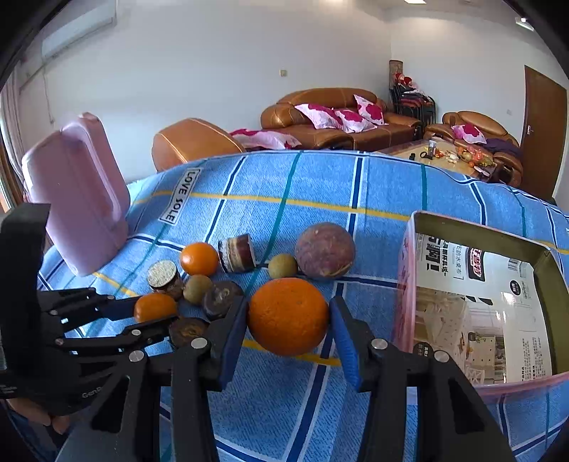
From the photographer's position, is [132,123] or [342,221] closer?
[342,221]

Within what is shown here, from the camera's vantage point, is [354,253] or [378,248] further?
[378,248]

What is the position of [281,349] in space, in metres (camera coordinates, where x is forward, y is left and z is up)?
(0.102, 0.003, -0.053)

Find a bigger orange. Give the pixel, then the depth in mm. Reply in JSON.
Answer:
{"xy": [288, 316], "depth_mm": 103}

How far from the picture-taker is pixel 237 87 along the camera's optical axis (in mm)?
1805

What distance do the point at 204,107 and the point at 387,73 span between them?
10.849 ft

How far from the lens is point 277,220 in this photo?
236mm

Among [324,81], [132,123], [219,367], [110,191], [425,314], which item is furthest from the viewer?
[324,81]

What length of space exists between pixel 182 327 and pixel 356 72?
12.210 feet

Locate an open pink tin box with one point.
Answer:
(476,227)

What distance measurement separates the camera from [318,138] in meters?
1.668

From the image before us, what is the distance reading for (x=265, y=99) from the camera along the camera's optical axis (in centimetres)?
204.9

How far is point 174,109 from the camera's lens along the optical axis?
1580 millimetres

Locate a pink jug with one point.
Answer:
(76, 198)

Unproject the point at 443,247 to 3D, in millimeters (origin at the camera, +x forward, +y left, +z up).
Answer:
(179, -157, -3)

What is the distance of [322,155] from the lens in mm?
252

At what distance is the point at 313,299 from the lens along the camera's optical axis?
0.110 m

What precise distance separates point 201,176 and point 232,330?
261 mm

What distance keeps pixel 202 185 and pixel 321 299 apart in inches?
9.50

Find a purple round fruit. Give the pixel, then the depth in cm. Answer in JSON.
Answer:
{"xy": [325, 250], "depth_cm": 16.3}

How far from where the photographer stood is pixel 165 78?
4.387 ft
